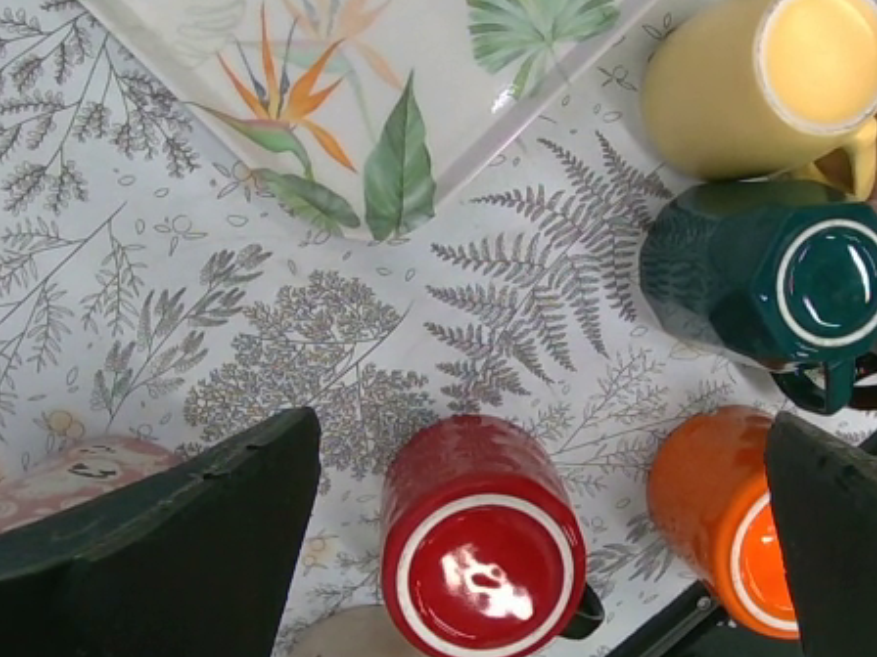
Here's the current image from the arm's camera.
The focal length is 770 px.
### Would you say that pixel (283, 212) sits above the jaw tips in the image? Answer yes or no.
Yes.

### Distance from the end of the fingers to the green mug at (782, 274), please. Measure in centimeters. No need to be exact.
15

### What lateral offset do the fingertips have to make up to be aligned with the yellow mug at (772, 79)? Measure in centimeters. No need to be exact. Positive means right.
+8

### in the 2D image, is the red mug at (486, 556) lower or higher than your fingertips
Lower.

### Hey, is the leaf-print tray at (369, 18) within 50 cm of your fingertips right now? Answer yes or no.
Yes.

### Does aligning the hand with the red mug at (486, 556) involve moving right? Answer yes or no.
No.

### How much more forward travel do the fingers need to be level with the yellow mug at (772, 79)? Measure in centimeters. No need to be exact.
16

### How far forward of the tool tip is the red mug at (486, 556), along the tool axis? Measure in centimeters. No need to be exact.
4

